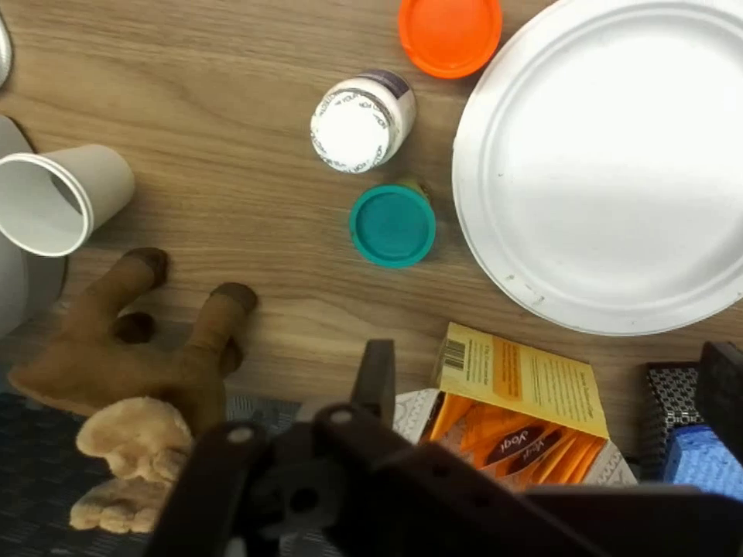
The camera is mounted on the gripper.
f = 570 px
Is the small container at 392,215's width under 2 cm?
No.
